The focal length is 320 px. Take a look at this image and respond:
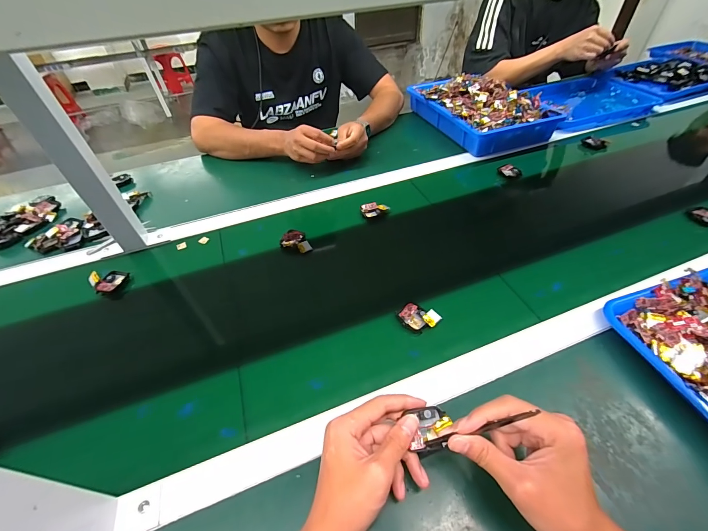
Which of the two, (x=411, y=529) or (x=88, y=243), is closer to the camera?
(x=411, y=529)

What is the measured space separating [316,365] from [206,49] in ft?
2.631

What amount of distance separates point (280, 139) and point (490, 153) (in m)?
0.490

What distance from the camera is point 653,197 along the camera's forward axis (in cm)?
143.6

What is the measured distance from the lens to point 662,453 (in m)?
0.324

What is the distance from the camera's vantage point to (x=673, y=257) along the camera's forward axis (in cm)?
50.1

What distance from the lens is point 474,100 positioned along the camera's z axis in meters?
0.791

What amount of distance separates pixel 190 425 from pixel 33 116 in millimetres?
429

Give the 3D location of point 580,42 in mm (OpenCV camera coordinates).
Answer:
(627, -619, 866)

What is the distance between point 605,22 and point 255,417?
7.651ft

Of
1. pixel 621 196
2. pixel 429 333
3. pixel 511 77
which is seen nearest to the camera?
pixel 429 333

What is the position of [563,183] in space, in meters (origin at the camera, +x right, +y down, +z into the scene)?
(1.225, -0.481, 1.835)

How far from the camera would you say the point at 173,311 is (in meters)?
0.699

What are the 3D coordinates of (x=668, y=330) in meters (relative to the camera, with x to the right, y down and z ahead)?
(0.378, 0.077, 0.377)

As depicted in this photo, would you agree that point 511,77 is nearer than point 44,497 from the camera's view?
No

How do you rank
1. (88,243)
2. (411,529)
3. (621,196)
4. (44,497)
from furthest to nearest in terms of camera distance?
(621,196) → (88,243) → (411,529) → (44,497)

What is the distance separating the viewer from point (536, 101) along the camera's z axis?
0.783m

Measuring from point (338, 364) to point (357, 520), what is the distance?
173mm

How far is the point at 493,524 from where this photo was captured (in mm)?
293

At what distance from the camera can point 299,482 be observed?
0.320m

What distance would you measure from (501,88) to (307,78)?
527 mm

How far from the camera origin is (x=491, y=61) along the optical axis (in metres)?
1.010

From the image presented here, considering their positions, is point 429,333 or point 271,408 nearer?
point 271,408
